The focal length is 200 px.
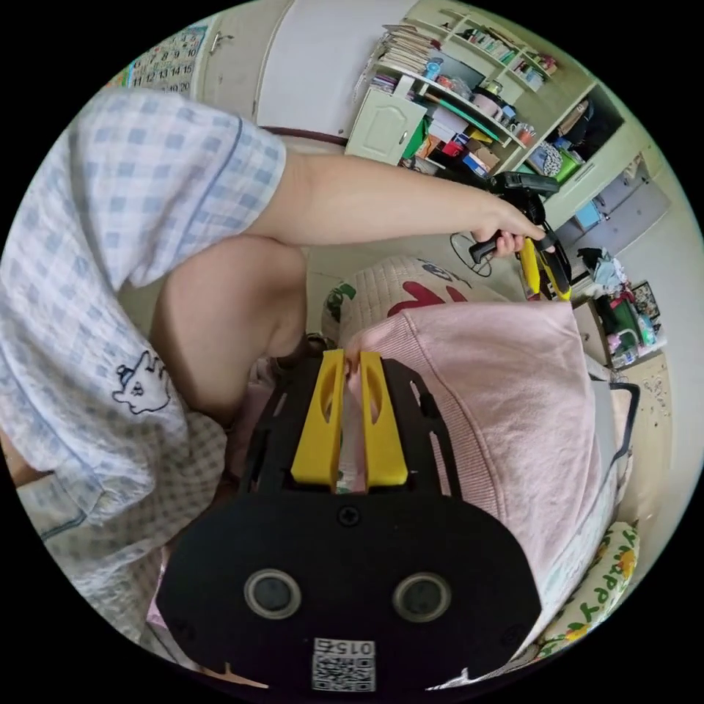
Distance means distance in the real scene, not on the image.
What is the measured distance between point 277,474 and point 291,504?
0.58 inches

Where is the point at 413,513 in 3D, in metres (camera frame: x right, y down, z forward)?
(0.016, 0.042, 0.043)

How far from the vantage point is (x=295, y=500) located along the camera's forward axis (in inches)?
1.83

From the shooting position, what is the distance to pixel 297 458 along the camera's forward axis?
0.208ft

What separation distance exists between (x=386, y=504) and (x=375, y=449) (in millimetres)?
23

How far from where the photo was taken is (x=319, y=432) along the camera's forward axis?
7.3 centimetres

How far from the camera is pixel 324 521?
1.65 inches

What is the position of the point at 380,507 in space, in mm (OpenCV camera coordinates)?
(7, 40, 45)

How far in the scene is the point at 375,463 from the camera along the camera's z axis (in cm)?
6.2

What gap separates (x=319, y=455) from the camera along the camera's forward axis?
0.065 metres

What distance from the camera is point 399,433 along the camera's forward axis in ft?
0.240

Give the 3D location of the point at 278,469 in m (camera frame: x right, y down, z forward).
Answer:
(-0.025, 0.038, 0.059)

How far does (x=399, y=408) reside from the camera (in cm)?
8.2

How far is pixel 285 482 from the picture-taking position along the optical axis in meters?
0.057
